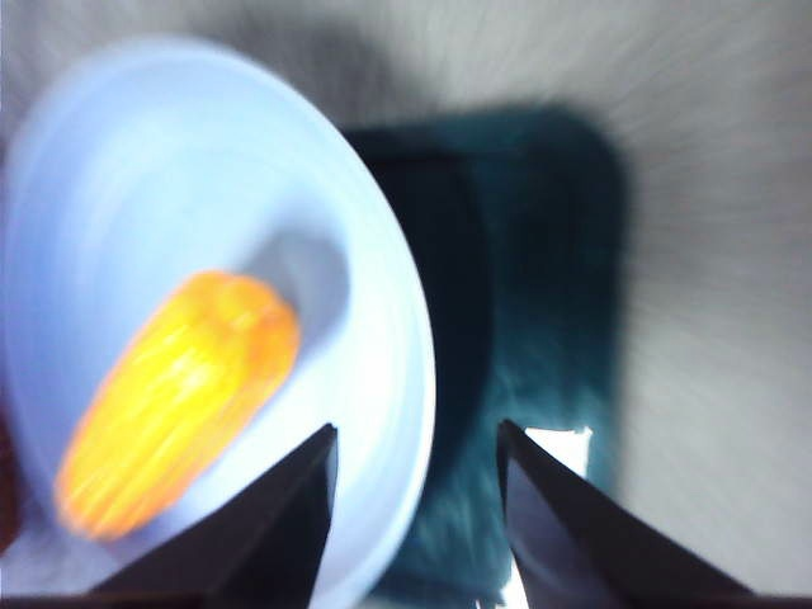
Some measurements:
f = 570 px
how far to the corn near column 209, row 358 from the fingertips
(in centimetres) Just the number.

7.5

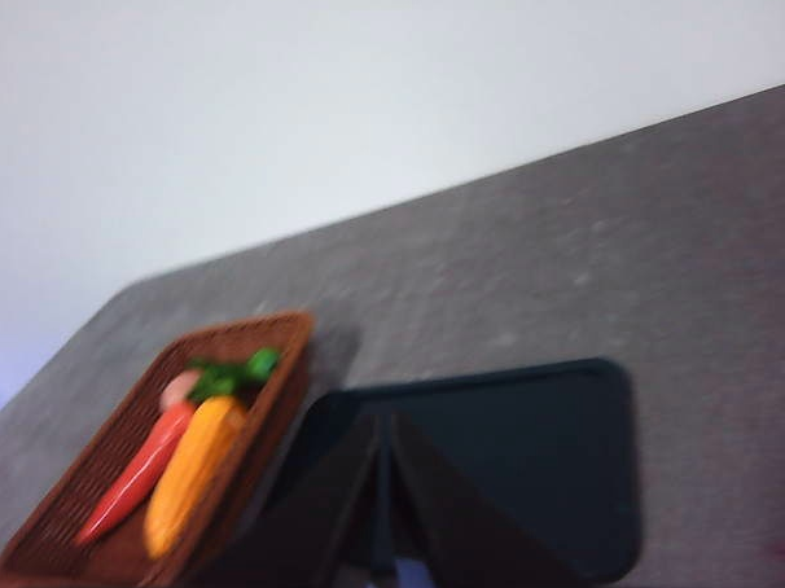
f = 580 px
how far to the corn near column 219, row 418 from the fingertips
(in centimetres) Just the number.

39.1

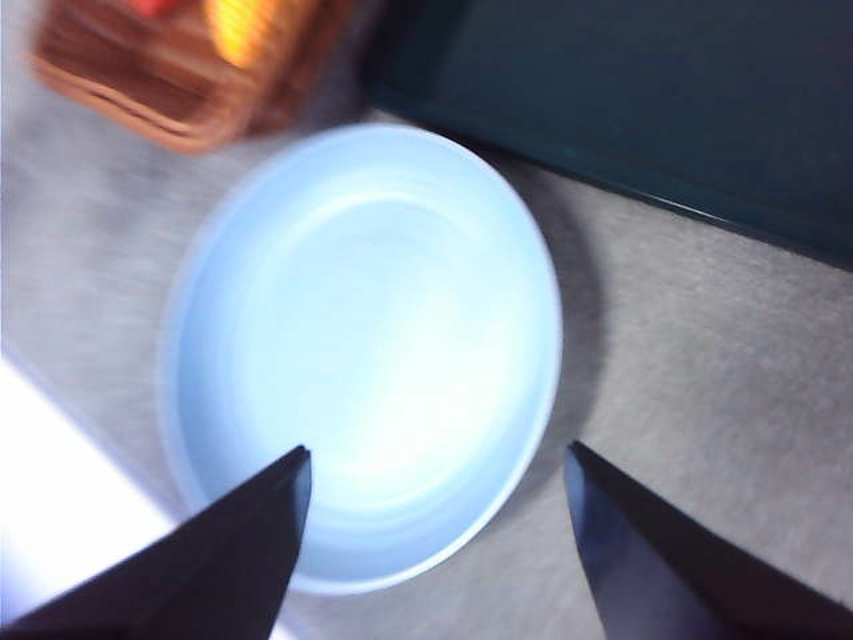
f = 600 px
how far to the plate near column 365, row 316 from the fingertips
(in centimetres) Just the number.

16.9

